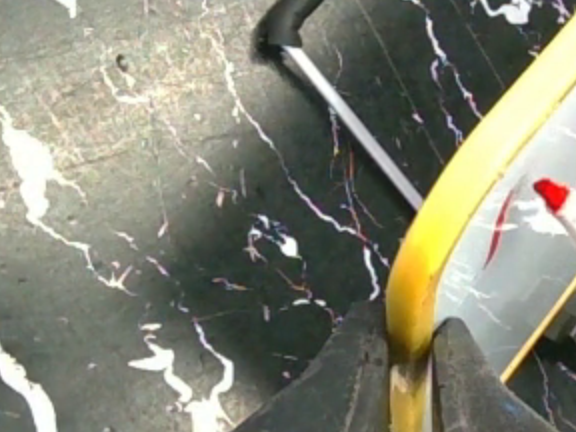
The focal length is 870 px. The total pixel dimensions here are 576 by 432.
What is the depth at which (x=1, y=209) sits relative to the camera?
0.887ft

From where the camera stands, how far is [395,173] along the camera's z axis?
0.311 m

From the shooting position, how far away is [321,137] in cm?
30.5

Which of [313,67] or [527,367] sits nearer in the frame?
[313,67]

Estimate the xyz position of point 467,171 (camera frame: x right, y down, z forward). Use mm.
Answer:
(22, -6, 106)

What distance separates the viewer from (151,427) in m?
0.281

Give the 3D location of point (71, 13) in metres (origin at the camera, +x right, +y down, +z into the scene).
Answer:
(-0.065, -0.062, 0.279)

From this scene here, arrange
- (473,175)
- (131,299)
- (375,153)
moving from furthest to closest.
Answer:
(375,153) > (131,299) > (473,175)

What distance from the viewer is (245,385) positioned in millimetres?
292

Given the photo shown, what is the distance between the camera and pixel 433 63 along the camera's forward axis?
0.321 metres

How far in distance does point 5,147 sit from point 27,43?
0.032 metres

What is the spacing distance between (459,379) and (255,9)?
0.712 ft

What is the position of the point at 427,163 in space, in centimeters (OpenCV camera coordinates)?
(5.2, -2.0, 31.8)

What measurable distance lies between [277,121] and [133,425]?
109 millimetres

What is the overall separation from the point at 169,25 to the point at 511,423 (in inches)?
8.86

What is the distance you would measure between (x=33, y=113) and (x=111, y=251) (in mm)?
47

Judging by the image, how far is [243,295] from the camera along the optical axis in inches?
11.53

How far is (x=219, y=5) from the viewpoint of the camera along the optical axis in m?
0.295

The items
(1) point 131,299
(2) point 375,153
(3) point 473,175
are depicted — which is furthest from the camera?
(2) point 375,153

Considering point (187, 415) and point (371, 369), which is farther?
point (187, 415)

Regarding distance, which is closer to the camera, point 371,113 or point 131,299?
point 131,299

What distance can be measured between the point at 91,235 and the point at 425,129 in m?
0.123

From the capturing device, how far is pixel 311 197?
30.3cm
